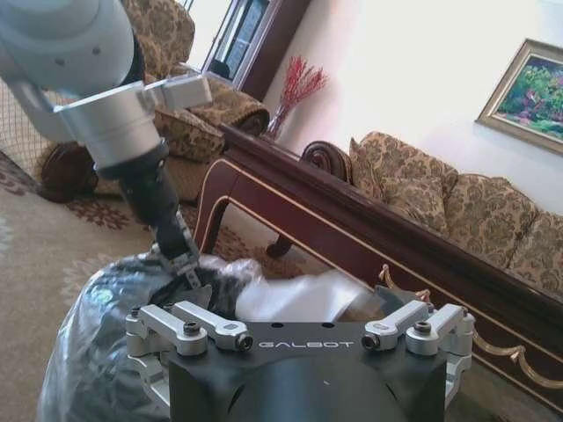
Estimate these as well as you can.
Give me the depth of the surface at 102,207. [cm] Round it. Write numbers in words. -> One hundred thirty-three centimetres.
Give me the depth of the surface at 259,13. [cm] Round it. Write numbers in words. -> Three hundred seven centimetres.
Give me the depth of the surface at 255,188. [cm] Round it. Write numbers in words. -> One hundred three centimetres.
